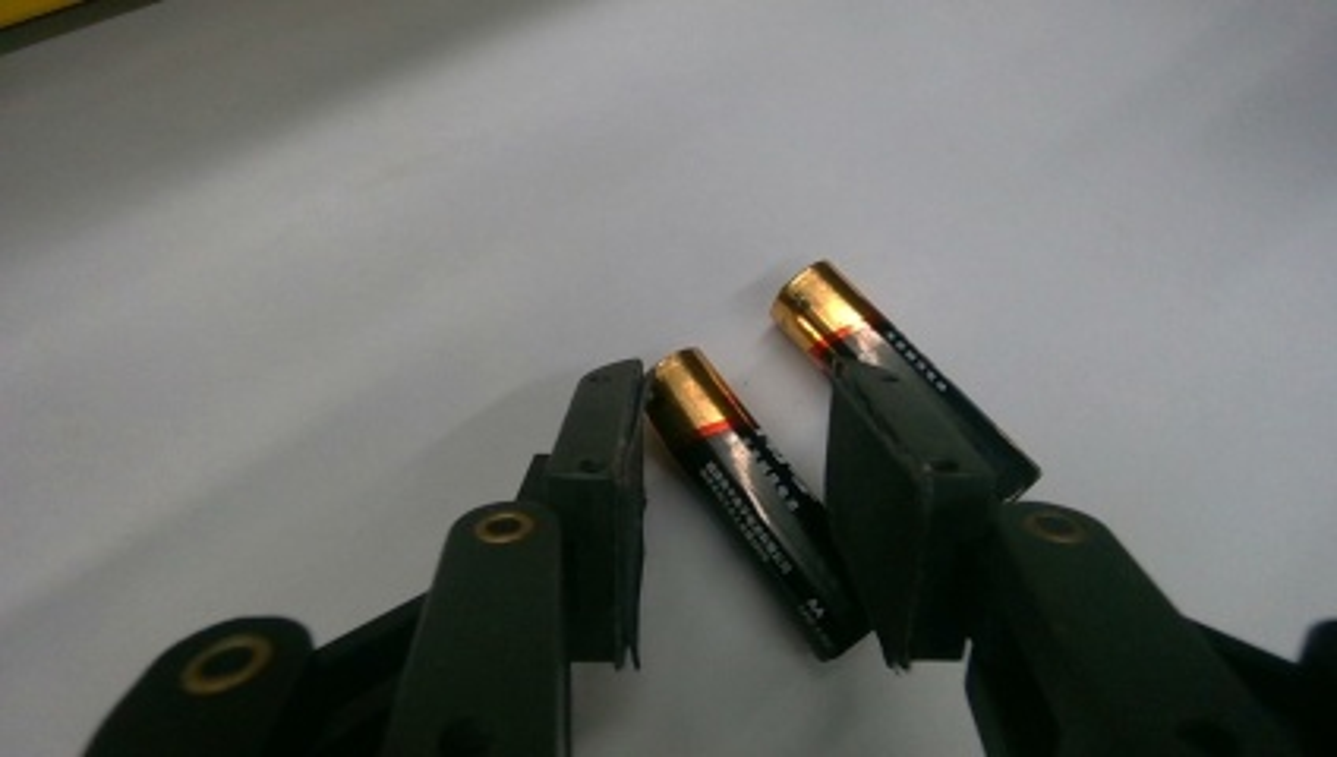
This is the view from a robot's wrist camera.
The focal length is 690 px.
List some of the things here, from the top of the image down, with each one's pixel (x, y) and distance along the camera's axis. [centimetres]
1. black and gold battery: [821, 310]; 11.5 cm
2. black and gold battery: [698, 417]; 10.8 cm

